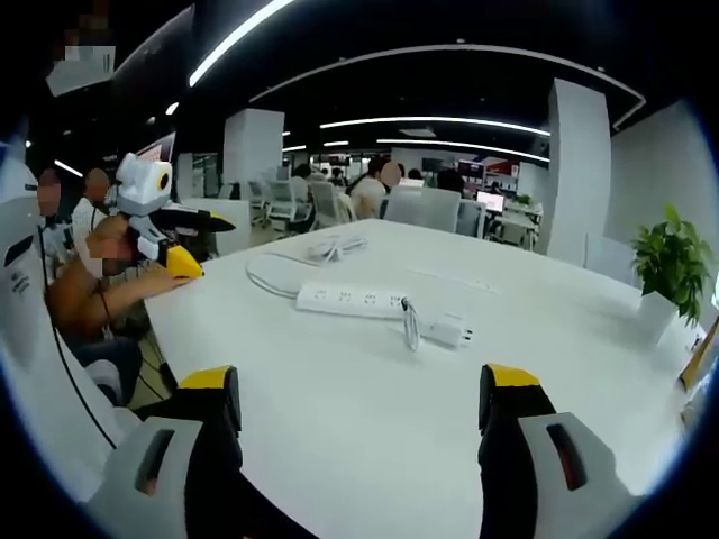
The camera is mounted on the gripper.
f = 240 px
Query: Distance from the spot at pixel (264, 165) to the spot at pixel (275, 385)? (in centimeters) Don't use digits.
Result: five hundred fifteen centimetres
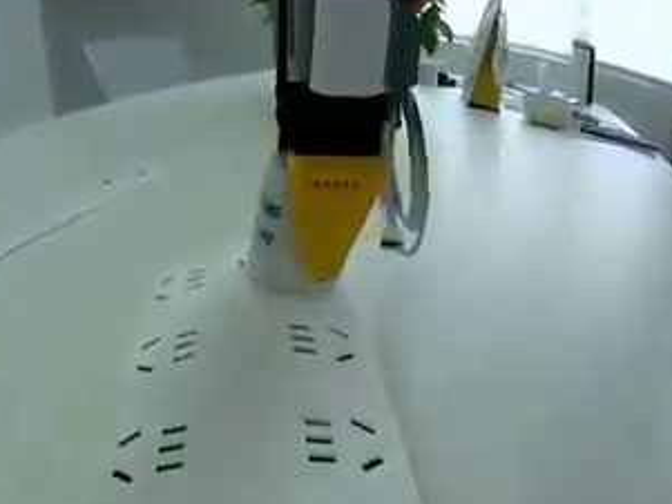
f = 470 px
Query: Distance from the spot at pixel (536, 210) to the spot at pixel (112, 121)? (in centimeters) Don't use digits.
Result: sixty-six centimetres
